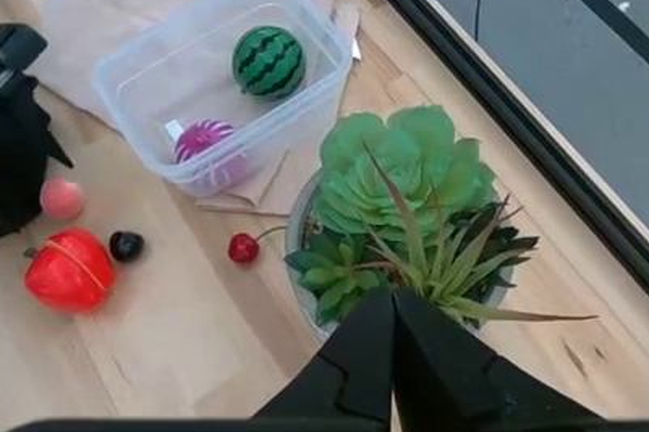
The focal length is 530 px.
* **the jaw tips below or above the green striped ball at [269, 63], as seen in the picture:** below
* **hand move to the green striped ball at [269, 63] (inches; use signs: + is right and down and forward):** [-3, -1, 13]
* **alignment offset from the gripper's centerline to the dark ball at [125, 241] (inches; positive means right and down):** [-7, 4]
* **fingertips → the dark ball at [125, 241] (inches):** 14
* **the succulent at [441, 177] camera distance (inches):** 11
